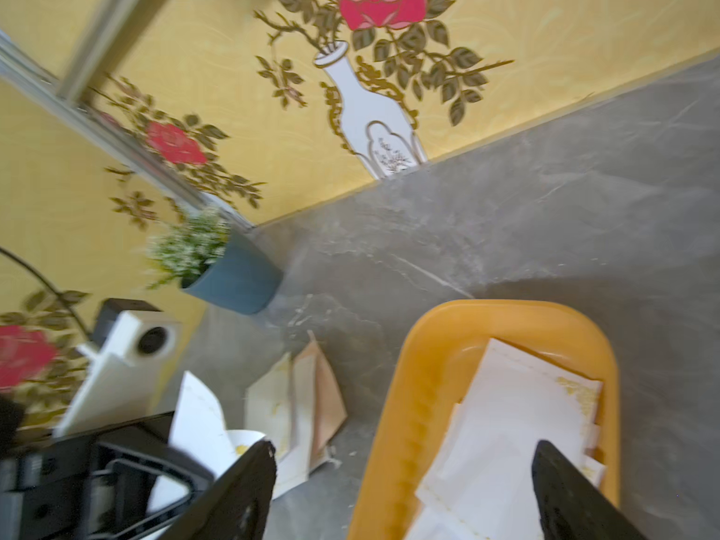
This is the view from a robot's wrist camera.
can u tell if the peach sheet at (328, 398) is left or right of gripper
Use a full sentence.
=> To bring the tool in line with the peach sheet at (328, 398), nudge it left.
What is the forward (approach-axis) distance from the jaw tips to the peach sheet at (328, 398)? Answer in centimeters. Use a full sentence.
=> The approach depth from the fingertips to the peach sheet at (328, 398) is about 22.0 centimeters.
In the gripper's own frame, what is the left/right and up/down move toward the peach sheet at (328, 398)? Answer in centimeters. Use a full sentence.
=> To center the peach sheet at (328, 398) on the tool axis, the gripper moves 8.3 centimeters to the left and 20.6 centimeters down.
